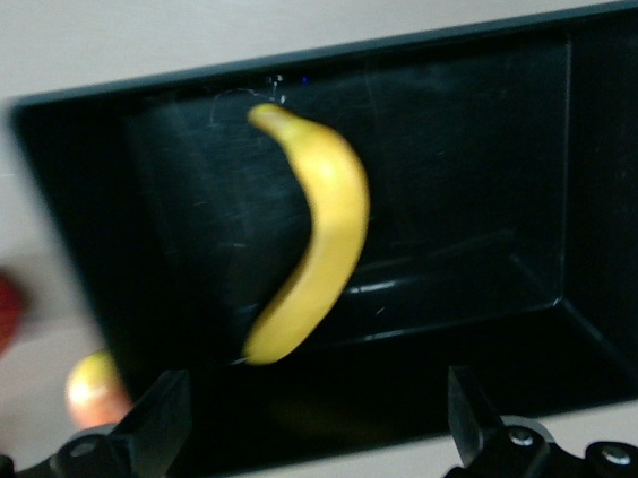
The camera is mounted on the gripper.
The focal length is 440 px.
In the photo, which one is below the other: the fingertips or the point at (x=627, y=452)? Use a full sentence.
The point at (x=627, y=452) appears below the fingertips in the photo.
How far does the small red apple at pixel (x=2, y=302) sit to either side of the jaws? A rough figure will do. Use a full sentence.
Measured left/right from the fingertips, the small red apple at pixel (x=2, y=302) sits 9 in to the left.
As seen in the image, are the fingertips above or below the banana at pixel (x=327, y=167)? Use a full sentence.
In the image, the fingertips are below the banana at pixel (x=327, y=167).
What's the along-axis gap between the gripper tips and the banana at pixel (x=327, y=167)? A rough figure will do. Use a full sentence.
The banana at pixel (x=327, y=167) lies ahead of the gripper tips, along the gripper axis, by 5 in.
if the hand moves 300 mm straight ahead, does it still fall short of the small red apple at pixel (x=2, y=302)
nope
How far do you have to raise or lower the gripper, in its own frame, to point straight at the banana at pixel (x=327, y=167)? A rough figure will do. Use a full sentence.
For the arm to point straight at the banana at pixel (x=327, y=167), its up/down shift in the gripper frame is 3 in up.
